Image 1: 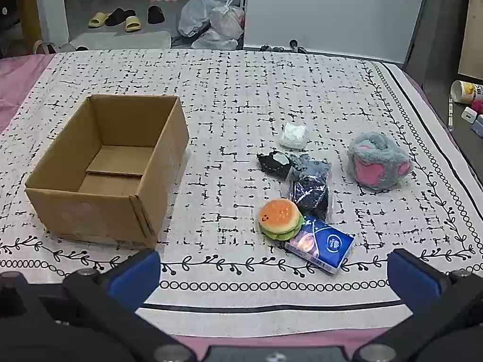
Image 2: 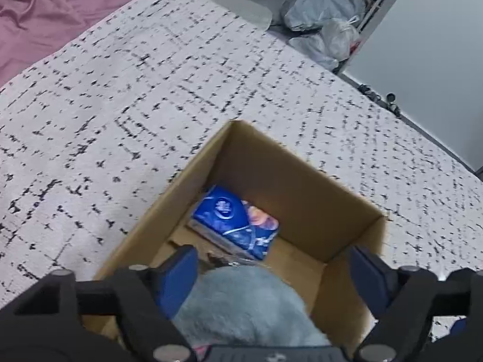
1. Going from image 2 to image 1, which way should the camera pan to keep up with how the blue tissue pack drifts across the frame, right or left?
Right
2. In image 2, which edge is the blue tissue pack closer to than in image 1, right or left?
Left
